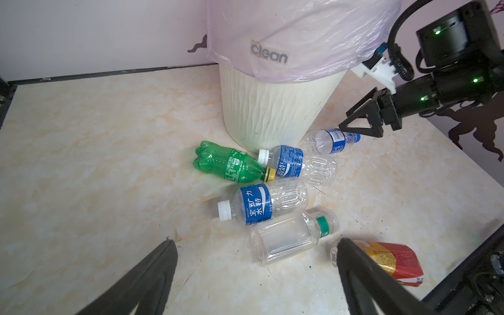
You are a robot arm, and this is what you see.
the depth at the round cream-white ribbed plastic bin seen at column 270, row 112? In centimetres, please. 30.0 cm
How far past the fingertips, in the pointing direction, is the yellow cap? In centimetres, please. 23.0 cm
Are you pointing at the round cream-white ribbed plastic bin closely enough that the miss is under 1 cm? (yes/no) no
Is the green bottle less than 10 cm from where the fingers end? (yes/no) no
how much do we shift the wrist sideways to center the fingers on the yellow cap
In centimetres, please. right: 3.4 cm
